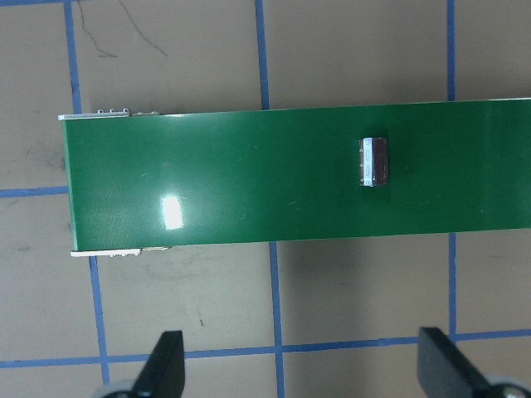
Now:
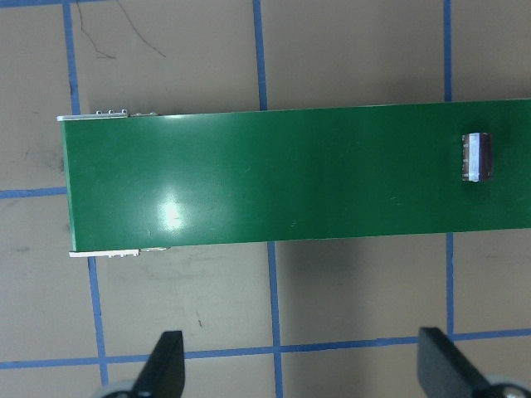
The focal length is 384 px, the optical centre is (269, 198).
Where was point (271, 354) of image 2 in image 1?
[273, 354]
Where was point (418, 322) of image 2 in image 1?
[420, 322]
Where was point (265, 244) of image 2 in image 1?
[266, 243]
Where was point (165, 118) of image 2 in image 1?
[167, 117]
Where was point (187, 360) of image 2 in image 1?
[187, 359]
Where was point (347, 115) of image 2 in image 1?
[349, 114]
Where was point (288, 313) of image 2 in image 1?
[289, 312]
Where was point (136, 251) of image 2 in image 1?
[137, 251]
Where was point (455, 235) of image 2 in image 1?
[457, 235]
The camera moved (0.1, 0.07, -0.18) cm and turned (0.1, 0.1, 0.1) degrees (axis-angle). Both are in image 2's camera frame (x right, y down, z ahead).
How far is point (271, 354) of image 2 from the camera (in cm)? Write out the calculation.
Same point in image 1: (273, 354)
Lens distortion: small
With the camera's turn undone = (273, 354) rotated by (-0.1, -0.1, -0.1) degrees = (273, 355)
Disparity in x = 273 - 271 = 2 px, too small to triangulate
Depth by eye: about 53.0 cm
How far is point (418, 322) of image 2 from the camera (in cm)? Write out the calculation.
Same point in image 1: (420, 322)
Lens distortion: small
With the camera's turn undone = (420, 322) rotated by (-0.1, -0.1, -0.1) degrees = (420, 322)
Disparity in x = 420 - 418 = 2 px, too small to triangulate
Depth by eye: about 52.8 cm
